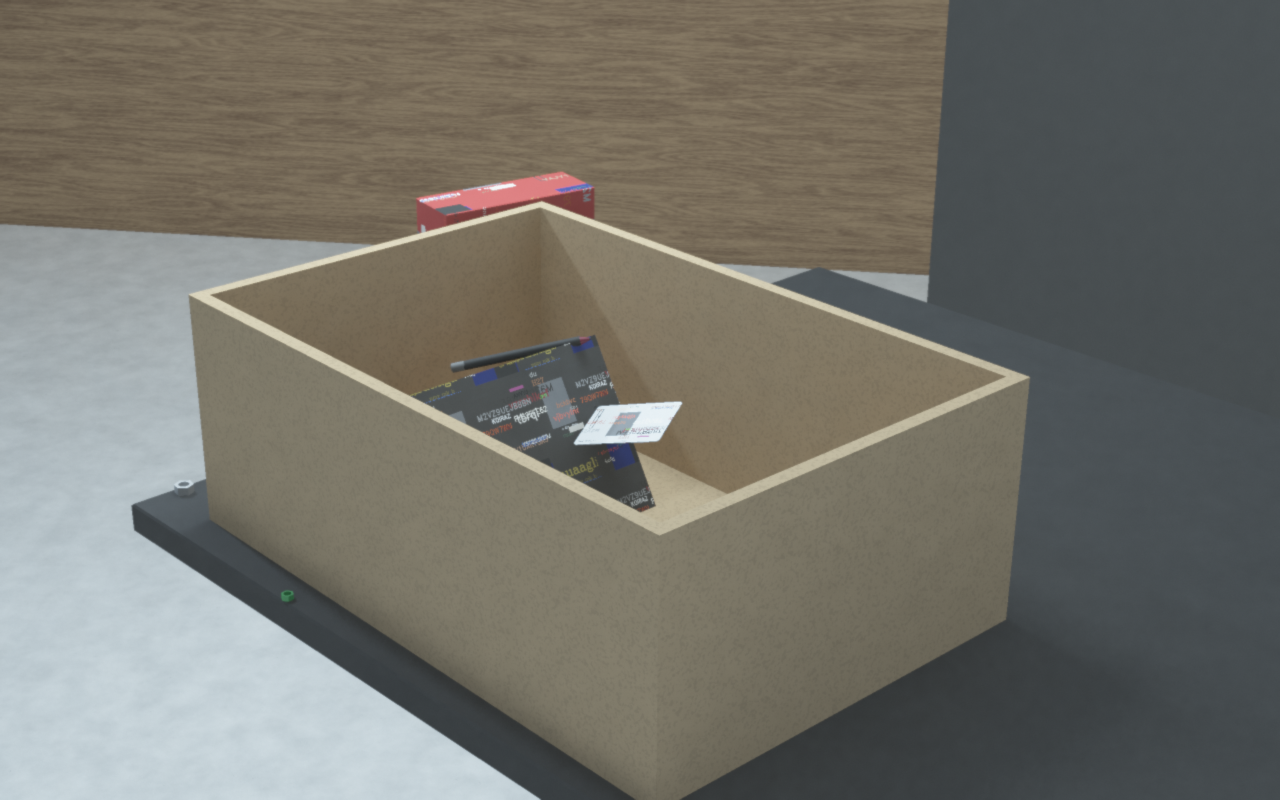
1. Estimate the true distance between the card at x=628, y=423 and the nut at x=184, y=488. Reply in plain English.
Estimated: 45 cm.
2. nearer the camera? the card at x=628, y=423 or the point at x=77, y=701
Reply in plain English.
The card at x=628, y=423 is closer to the camera.
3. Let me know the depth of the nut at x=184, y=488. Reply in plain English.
Its depth is about 177 cm.
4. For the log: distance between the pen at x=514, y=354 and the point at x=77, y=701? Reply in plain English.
Approximately 154 cm.
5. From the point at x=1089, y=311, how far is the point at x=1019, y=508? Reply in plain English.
Close to 169 cm.
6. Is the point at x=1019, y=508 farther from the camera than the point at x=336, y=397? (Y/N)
Y
